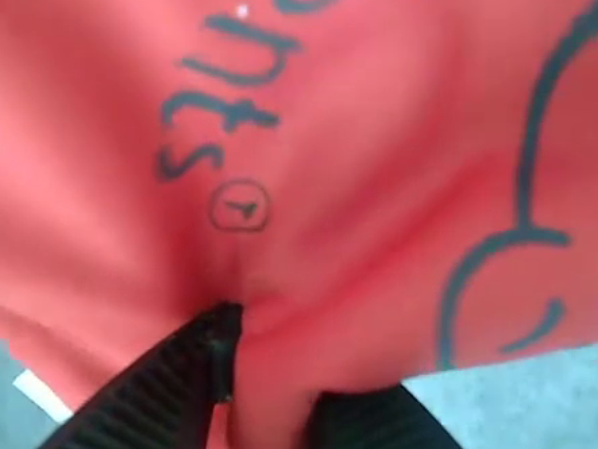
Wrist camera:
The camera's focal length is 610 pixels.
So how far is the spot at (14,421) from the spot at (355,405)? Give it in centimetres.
13.0 centimetres.
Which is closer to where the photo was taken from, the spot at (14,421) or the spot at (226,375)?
The spot at (226,375).
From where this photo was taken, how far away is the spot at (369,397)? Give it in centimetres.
10.4 centimetres.
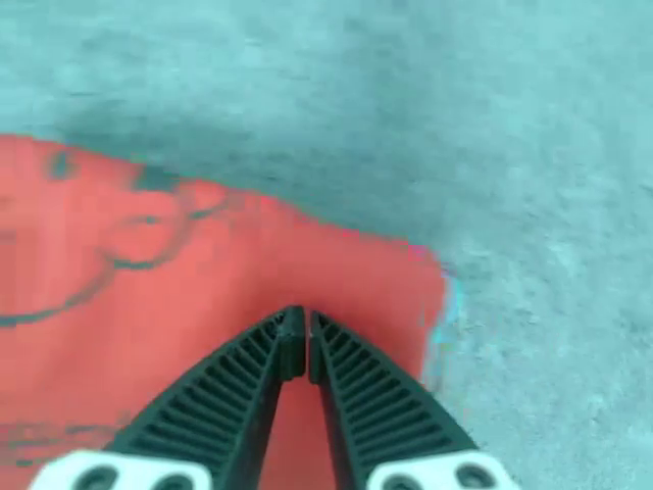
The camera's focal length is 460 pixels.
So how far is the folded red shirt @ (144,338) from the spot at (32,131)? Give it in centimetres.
9.2 centimetres.
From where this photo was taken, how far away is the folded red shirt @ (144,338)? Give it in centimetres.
15.5 centimetres.
